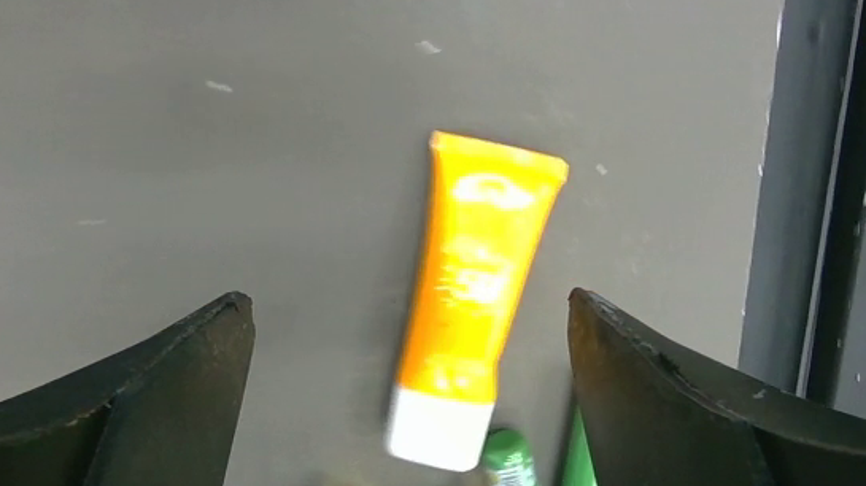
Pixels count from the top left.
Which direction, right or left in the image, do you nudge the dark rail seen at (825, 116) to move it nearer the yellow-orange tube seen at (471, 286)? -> Left.
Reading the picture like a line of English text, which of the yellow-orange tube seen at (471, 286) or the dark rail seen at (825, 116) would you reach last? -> The dark rail.
